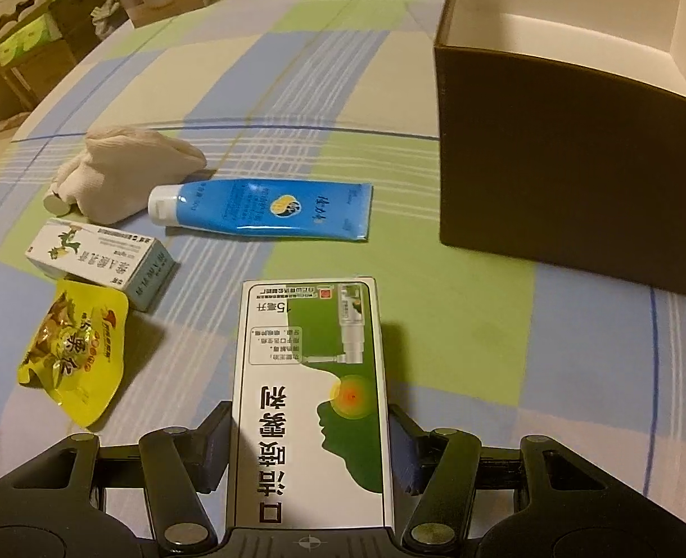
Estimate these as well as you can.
**Does the spot at pixel column 470, row 255 or the spot at pixel column 270, row 100 sit farther from the camera?**
Comparing how far the spot at pixel column 470, row 255 and the spot at pixel column 270, row 100 are from the camera, the farther is the spot at pixel column 270, row 100.

**Estimate the distance between the camera and the spot at pixel column 369, row 538. Measure in cm. No need to be exact.**
From where the picture was taken, the spot at pixel column 369, row 538 is about 6 cm away.

**Between the spot at pixel column 378, row 198 and the spot at pixel column 531, row 255, which is at greater depth?**
Between the spot at pixel column 378, row 198 and the spot at pixel column 531, row 255, the greater distance from the camera belongs to the spot at pixel column 378, row 198.

**Work out how far the spot at pixel column 285, row 437 is from the camera's viewpoint. Measure in cm. No need to be exact.**
Along the camera's viewing axis, the spot at pixel column 285, row 437 is 12 cm out.

**Distance from the spot at pixel column 285, row 437 to the spot at pixel column 1, row 84? Measure in cm. No need to be exact.**
A straight line from the spot at pixel column 1, row 84 to the spot at pixel column 285, row 437 would be 171 cm long.

**what depth is the spot at pixel column 1, row 84 at
Measure in cm. No need to be exact.**
The picture puts the spot at pixel column 1, row 84 at a depth of 104 cm.

**How far is the spot at pixel column 270, row 100 to the spot at pixel column 531, row 255? Measure in cm. No need to be exact.**
Measured point to point, the spot at pixel column 270, row 100 and the spot at pixel column 531, row 255 are 25 cm apart.

